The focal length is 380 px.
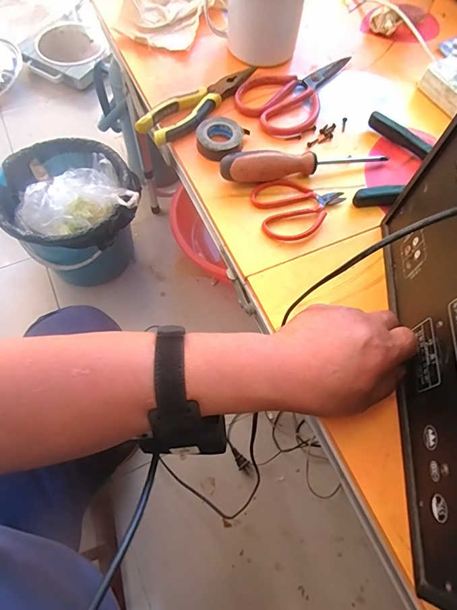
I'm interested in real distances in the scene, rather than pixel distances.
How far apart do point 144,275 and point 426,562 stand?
86.0 cm

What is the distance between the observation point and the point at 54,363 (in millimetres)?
248

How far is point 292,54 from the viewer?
53.4cm

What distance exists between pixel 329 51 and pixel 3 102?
45.56 inches

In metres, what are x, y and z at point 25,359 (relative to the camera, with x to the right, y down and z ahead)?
(-0.131, 0.035, 0.245)

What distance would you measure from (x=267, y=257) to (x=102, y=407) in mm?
225

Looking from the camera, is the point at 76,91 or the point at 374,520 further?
the point at 76,91

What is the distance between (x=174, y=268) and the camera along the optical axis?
1.030m

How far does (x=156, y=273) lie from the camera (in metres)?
1.022

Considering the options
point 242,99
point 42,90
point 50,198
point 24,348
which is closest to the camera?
point 24,348

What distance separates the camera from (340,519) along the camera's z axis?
748mm

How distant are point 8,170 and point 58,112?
20.64 inches

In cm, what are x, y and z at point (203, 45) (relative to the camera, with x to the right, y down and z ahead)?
(-3.5, -36.6, 53.7)

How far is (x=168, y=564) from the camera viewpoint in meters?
0.722

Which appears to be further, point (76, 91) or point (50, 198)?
point (76, 91)

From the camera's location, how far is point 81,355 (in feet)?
0.840

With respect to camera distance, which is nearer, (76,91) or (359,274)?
(359,274)

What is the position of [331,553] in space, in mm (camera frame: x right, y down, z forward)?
(201, 481, 737)

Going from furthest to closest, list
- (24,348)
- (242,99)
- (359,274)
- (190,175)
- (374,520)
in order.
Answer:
1. (242,99)
2. (190,175)
3. (359,274)
4. (374,520)
5. (24,348)

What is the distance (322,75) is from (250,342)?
42.0cm

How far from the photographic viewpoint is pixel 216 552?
73.1 cm

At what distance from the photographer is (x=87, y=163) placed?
2.781 feet

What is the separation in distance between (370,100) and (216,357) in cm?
43.6
